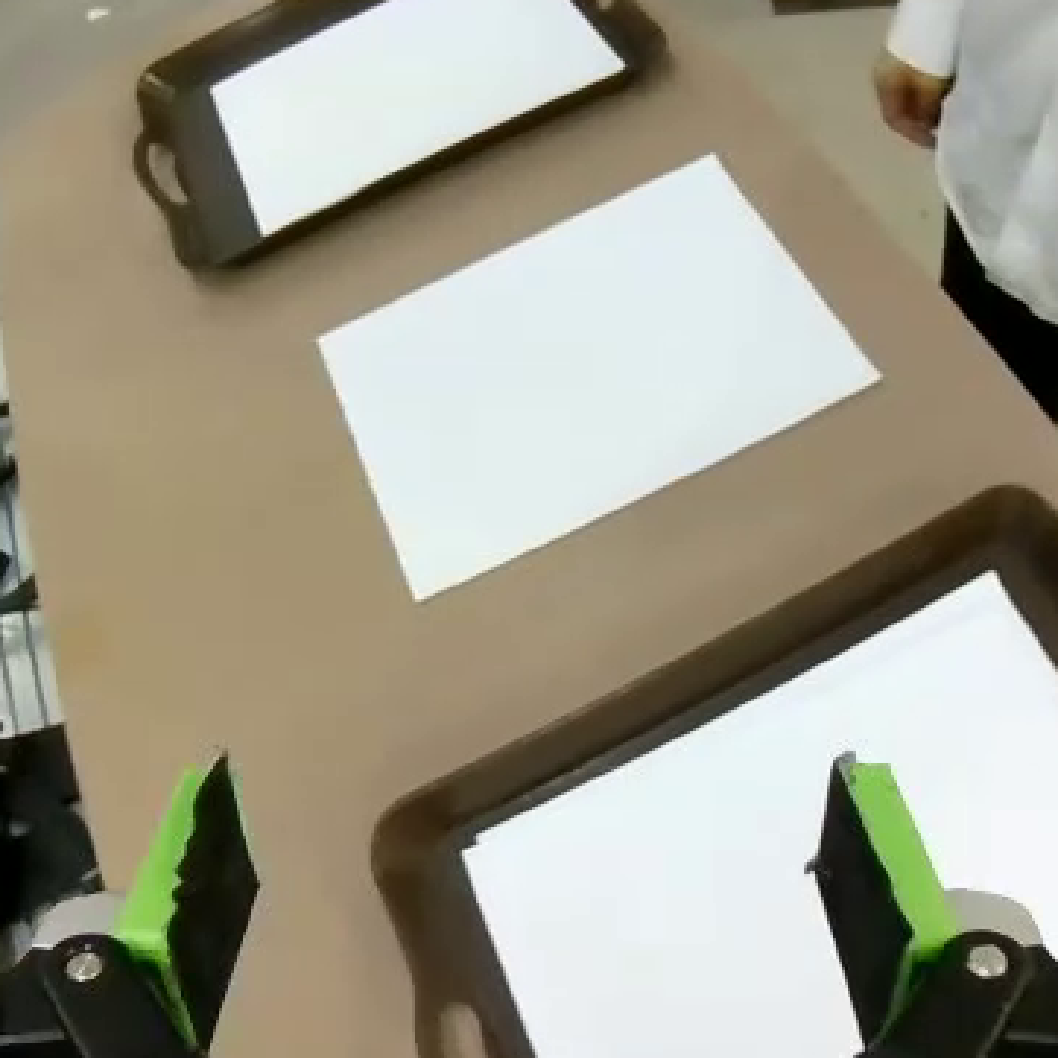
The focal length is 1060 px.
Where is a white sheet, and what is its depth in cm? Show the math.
Location: (644, 340)
Endpoints: (365, 471), (796, 269)
Span in pixels = sqrt((796 - 365)**2 + (471 - 269)**2) = 476 px
Actual span ~ 29.3 cm
Distance = focal length * actual span / span in pixels = 1060 * 29.3 / 476 = 65.2 cm
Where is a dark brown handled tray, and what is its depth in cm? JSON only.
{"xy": [1006, 536], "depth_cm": 51.1}
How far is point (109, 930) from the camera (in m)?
0.101
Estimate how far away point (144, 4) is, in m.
2.656
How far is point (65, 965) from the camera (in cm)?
9.1
